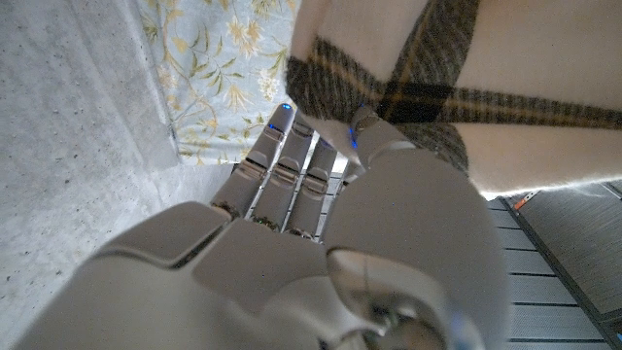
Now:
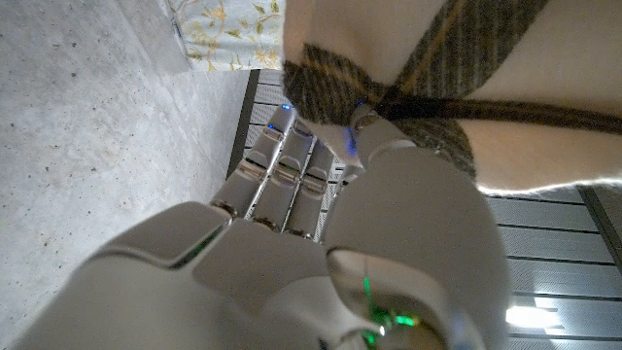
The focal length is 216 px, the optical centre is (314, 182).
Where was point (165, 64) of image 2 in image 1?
[156, 162]
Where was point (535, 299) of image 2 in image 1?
out of view
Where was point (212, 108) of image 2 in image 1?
[195, 196]
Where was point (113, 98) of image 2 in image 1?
[99, 198]
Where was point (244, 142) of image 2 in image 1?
hidden
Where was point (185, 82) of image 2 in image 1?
[172, 175]
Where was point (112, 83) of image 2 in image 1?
[102, 184]
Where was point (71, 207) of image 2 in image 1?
out of view
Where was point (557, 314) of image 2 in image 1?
out of view
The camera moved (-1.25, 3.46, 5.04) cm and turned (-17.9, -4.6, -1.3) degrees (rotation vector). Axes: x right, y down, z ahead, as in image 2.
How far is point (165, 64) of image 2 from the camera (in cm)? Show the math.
Same point in image 1: (156, 162)
Lens distortion: small, but non-square pixels can throw off triangulation
Depth by eye ~ 67.4 cm
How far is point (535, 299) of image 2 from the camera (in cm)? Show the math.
Same point in image 1: out of view, so can't triangulate
Depth by eye ~ 156.5 cm
